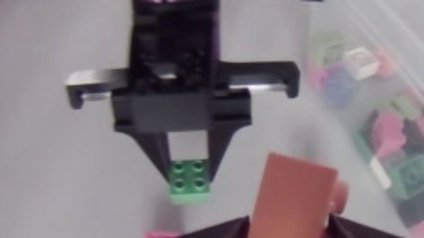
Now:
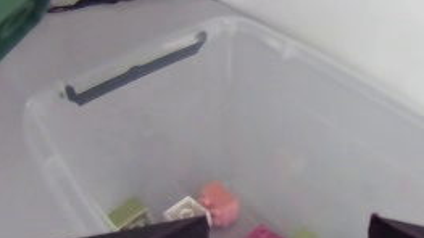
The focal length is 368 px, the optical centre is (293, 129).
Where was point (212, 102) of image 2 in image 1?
out of view
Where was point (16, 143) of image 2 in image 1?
out of view
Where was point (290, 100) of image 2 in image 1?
out of view
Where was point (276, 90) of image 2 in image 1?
out of view
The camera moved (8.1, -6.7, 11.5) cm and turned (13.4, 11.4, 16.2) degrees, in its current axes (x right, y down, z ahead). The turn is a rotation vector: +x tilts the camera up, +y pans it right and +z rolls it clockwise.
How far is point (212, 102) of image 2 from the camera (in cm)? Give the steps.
In image 1: out of view, so can't triangulate
Estimated depth ≈ 31.0 cm
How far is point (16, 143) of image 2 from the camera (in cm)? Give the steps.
In image 1: out of view, so can't triangulate
Estimated depth ≈ 38.5 cm
